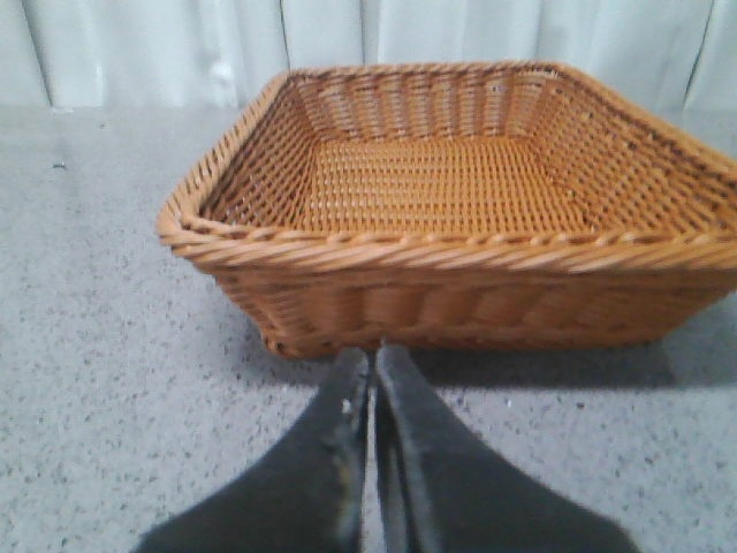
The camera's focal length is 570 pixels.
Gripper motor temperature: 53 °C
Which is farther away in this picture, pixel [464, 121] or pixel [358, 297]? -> pixel [464, 121]
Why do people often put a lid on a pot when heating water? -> A lid traps heat and steam, so the water boils faster and uses less energy.
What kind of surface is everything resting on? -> It's a grey, speckled surface that looks like a stone-style countertop.
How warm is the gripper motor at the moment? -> The gripper motor is at 53 °C.
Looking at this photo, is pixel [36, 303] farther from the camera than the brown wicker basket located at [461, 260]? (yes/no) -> yes
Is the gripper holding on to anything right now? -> No, nothing.
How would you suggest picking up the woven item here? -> Grip it gently but firmly by its thick braided rim and keep it level as you lift.
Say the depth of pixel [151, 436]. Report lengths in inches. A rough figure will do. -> 8 in
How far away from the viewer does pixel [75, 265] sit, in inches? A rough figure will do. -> 12 in
